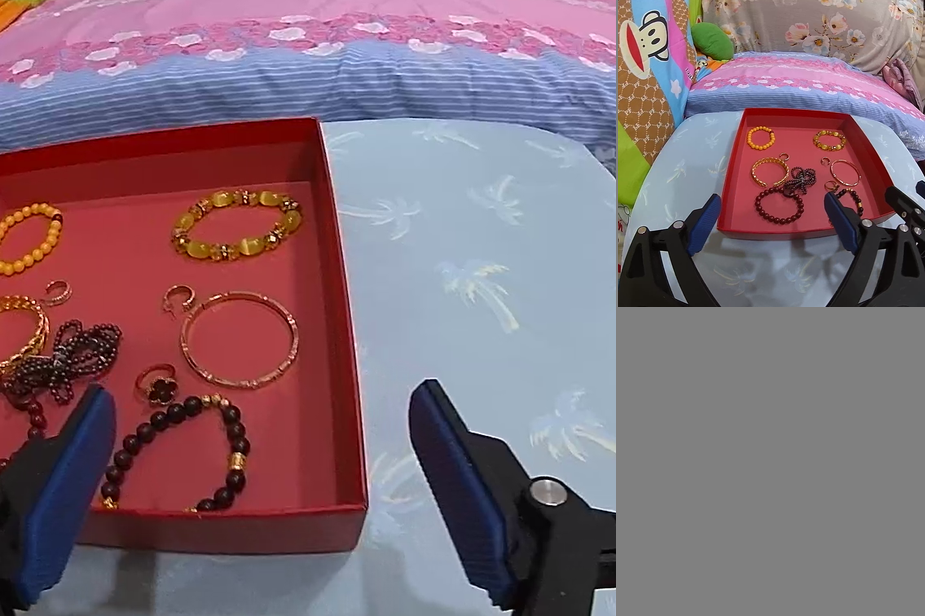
pixel (269, 478) z distance from camera = 0.195 metres
far object pixel (202, 209) vs pixel (333, 268) = Pixel (202, 209)
estimated 3D distance, pixel (216, 610) to the round table near (543, 287) = 0.224 metres
distant one of pixel (216, 610), pixel (545, 259) = Pixel (545, 259)
